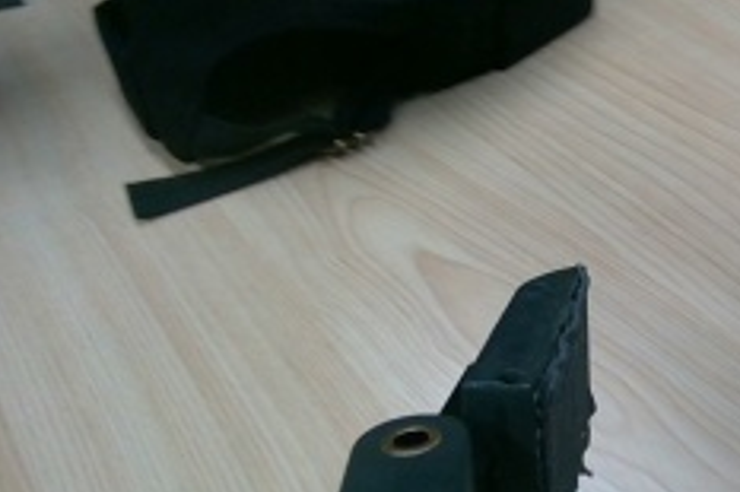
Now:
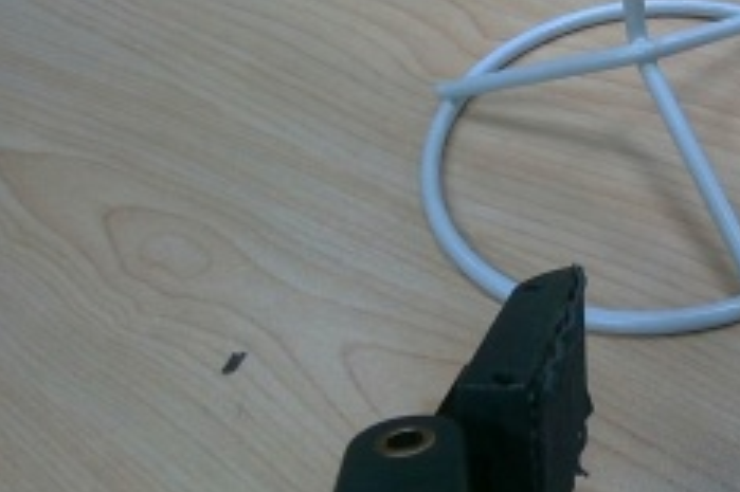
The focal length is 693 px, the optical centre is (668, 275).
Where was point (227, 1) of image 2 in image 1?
[604, 132]
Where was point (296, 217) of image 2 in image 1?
[706, 388]
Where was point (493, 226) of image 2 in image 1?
out of view
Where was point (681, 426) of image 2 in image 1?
out of view
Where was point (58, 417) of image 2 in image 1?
out of view
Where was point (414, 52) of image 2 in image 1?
out of view
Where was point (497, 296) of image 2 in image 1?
out of view
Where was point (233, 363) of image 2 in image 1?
out of view
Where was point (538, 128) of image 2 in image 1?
out of view
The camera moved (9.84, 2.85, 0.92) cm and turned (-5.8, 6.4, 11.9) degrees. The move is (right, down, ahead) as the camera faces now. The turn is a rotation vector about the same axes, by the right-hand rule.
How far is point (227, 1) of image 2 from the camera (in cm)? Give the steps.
Match in image 1: (604, 132)
Lens distortion: small
Corrected for the turn = (604, 132) rotated by (5.8, -6.4, -11.9) degrees = (485, 79)
Parallax in x = 485 - 227 = 258 px
Pixels from centre = 485 - 668 = -183 px
Depth = (focal length * move right - pixels from centre * move ahead) / parallax = (693 * 9.84 - (-183) * 0.92) / 258 = (6819.12 - (-168.36)) / 258 = 6987.48 / 258 = 27.1 cm
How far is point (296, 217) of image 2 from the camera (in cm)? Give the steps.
Match in image 1: (706, 388)
Lens distortion: small
Corrected for the turn = (706, 388) rotated by (5.8, -6.4, -11.9) degrees = (644, 315)
Parallax in x = 644 - 296 = 348 px
Pixels from centre = 644 - 668 = -24 px
Depth = (focal length * move right - pixels from centre * move ahead) / parallax = (693 * 9.84 - (-24) * 0.92) / 348 = (6819.12 - (-22.08)) / 348 = 6841.2 / 348 = 19.7 cm
